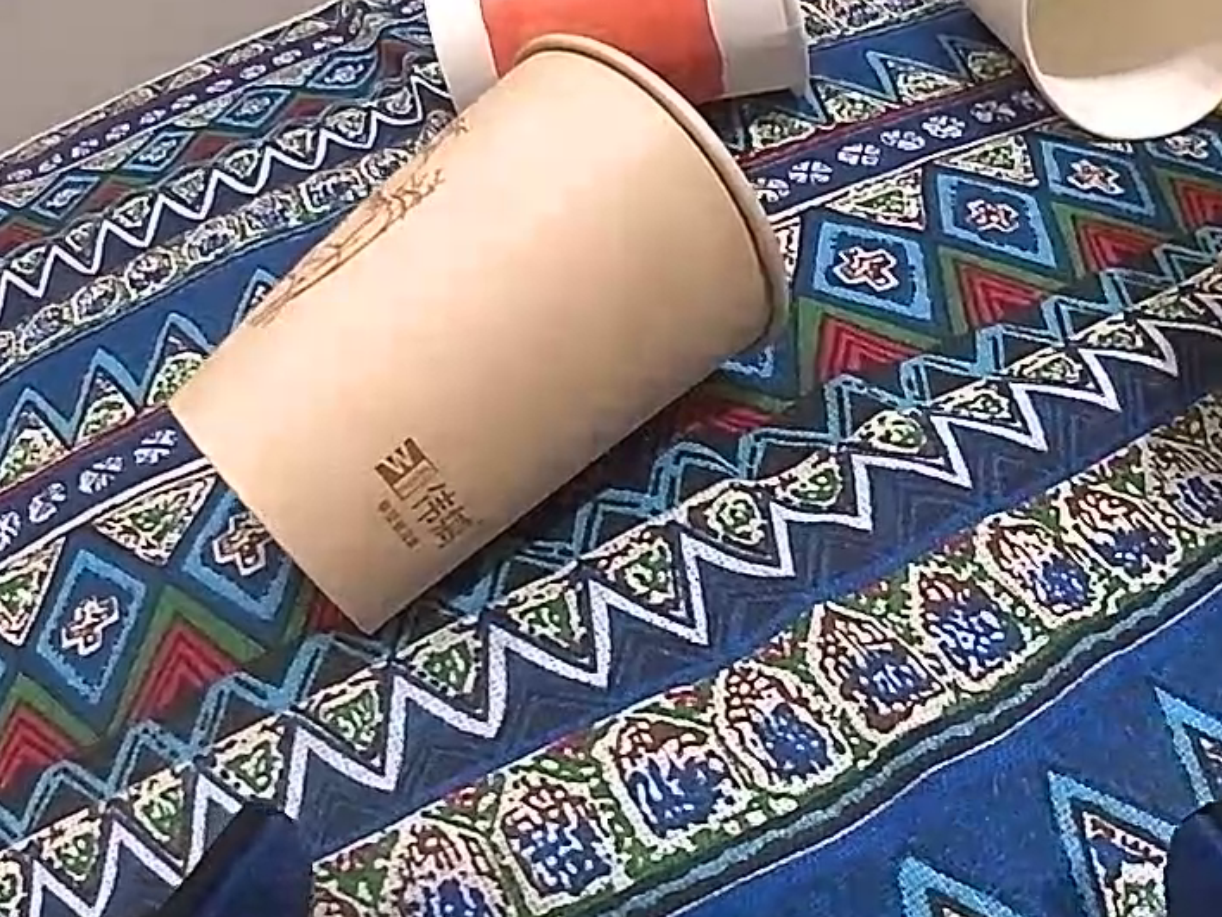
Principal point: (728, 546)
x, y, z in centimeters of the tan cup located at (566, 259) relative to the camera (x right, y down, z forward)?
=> (-2.4, -3.7, 14.9)
